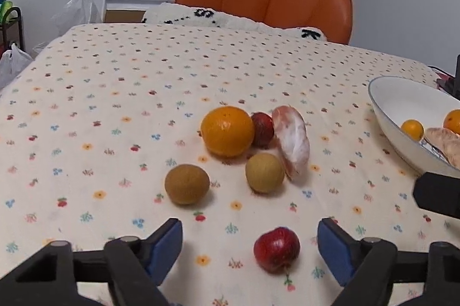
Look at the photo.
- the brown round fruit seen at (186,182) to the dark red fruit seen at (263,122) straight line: 9.0 centimetres.
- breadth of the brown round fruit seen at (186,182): 2.8 centimetres.
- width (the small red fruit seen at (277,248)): 2.5 centimetres.
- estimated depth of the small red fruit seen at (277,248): 16.2 centimetres.
